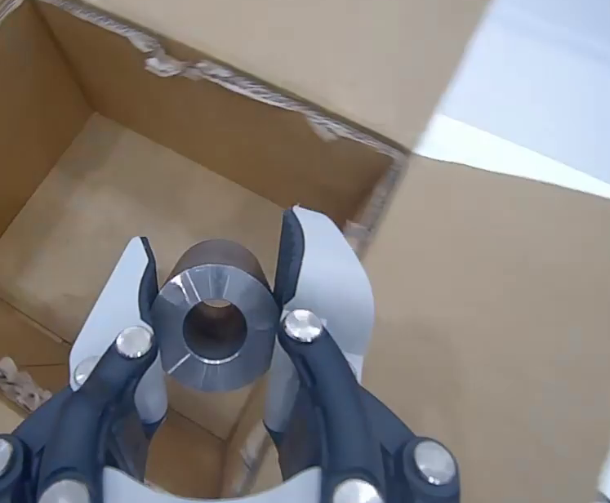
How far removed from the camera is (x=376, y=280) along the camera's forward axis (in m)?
0.22

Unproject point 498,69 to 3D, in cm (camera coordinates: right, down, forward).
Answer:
(59.2, -54.6, 126.9)

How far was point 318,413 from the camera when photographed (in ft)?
0.25

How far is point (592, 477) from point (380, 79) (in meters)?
0.21

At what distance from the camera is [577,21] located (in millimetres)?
1391

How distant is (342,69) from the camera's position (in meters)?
0.25

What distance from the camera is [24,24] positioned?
258 mm

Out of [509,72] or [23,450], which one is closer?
[23,450]

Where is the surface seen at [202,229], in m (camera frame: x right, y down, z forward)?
(-0.099, -0.015, 0.377)

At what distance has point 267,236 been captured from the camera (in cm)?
38.5

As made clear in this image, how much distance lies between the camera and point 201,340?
0.12 meters

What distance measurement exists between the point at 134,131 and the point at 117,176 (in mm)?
54

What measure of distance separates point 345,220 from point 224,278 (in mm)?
248

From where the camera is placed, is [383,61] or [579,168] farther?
[579,168]

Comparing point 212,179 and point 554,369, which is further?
point 212,179

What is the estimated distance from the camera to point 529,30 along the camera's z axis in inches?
52.85

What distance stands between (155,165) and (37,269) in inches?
5.95
